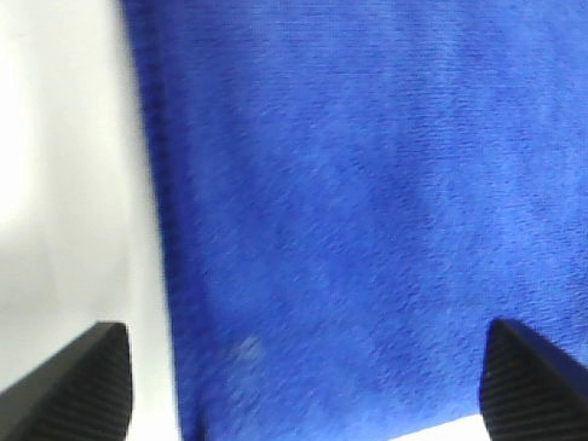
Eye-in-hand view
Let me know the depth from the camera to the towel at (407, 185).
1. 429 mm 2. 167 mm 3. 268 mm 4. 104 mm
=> 2. 167 mm
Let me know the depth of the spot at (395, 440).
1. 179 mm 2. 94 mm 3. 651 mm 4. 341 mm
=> 1. 179 mm
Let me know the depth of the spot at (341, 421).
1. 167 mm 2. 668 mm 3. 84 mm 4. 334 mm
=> 1. 167 mm
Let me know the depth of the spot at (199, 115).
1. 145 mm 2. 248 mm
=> 1. 145 mm
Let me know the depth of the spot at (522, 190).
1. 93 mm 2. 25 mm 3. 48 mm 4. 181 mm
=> 4. 181 mm
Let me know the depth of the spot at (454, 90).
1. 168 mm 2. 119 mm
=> 1. 168 mm
